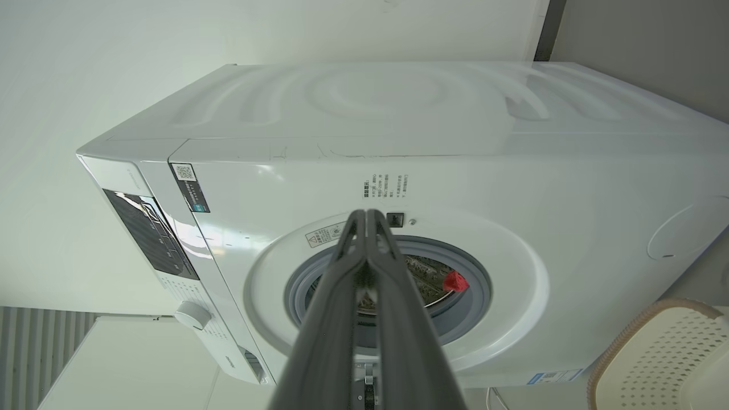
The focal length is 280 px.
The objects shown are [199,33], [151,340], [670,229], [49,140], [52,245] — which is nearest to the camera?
[670,229]

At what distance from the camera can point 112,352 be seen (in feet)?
4.03

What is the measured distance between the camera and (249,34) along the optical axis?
0.72 metres

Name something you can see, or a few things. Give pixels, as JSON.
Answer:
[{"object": "clothes", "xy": [455, 282]}]

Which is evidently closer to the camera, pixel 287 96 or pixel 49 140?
pixel 287 96

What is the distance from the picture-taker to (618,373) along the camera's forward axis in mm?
419

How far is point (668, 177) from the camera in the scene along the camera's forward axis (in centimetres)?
29.7

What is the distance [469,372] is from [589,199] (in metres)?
0.45

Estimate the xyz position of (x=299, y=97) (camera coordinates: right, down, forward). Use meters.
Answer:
(-0.101, -0.168, 0.449)

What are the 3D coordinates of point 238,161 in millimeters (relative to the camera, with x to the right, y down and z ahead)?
(-126, -41, 284)

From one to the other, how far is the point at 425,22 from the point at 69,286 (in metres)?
1.87

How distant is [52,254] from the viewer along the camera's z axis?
1154 mm

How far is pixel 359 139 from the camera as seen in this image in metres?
0.31

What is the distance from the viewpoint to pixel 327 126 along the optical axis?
0.34 metres

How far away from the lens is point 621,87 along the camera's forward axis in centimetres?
49.8

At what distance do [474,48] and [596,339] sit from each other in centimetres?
73.2

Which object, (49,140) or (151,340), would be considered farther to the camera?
(151,340)

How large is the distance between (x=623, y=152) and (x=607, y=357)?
0.33 m
